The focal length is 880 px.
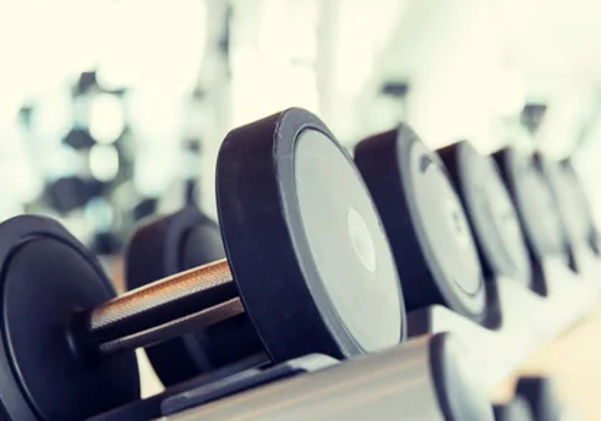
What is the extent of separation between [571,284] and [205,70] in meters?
1.95

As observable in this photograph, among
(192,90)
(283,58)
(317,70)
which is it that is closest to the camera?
(317,70)

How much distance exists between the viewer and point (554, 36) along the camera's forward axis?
20.7 ft

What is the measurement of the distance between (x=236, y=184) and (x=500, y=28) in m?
2.95

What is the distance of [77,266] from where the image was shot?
28.5 inches

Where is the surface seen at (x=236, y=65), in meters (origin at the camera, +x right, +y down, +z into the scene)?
(-0.20, -0.44, 2.68)

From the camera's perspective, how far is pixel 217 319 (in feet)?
2.05

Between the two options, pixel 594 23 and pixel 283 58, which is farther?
pixel 594 23

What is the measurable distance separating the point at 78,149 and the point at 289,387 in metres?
4.00

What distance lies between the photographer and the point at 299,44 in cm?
387

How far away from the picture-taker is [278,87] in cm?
322

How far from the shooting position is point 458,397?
1.26 ft

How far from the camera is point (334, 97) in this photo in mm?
2795

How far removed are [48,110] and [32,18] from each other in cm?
47

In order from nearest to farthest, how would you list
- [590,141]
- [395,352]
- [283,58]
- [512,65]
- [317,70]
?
1. [395,352]
2. [317,70]
3. [283,58]
4. [590,141]
5. [512,65]

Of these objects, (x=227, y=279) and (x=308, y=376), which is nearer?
(x=308, y=376)

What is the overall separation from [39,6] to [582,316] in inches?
127

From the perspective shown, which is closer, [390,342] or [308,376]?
[308,376]

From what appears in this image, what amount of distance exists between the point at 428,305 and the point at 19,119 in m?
3.65

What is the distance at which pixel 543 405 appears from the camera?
1.07 m

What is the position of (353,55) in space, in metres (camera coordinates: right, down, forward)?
(0.30, -0.88, 5.01)

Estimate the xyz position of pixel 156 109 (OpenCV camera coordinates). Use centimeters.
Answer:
(-74, -52, 448)

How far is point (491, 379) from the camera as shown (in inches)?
26.7
